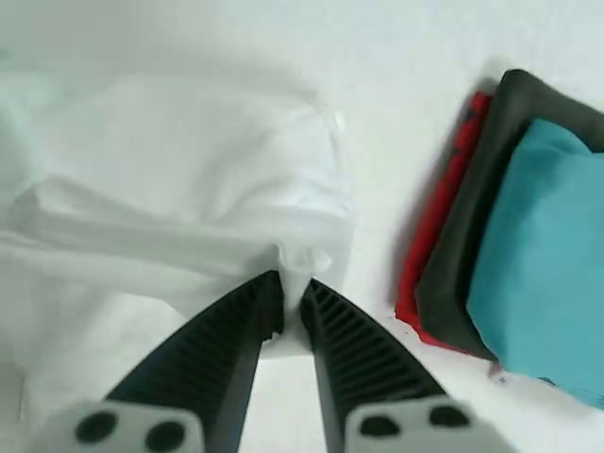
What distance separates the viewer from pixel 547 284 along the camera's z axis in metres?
0.205

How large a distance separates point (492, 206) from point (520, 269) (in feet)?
0.122

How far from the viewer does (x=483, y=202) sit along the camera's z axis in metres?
0.225

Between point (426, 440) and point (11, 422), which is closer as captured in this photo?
point (426, 440)

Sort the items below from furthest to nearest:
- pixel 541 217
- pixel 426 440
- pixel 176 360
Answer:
pixel 541 217
pixel 176 360
pixel 426 440

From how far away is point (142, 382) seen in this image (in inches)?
3.43

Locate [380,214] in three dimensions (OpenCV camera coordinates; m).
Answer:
(0.042, -0.007, 0.254)

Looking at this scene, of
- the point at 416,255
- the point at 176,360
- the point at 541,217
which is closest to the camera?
the point at 176,360

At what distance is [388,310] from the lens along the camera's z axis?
262 millimetres

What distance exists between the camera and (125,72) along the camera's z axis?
0.755ft

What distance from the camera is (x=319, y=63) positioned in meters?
0.240

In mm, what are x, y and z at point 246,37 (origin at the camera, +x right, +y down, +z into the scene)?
(-35, -104, 235)

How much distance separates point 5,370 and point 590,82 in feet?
1.264

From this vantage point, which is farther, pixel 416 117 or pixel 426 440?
pixel 416 117

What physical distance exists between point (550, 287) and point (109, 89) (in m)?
0.245

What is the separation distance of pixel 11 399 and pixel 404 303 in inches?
9.40

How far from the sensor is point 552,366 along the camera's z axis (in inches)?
8.23

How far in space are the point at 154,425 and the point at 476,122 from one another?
22.7cm

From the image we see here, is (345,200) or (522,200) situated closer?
(522,200)

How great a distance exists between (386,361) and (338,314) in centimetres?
2.4

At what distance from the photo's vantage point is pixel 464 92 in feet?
0.817

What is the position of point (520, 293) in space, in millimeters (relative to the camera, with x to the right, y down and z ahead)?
(100, 32, 204)

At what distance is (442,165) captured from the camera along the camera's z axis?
254 millimetres
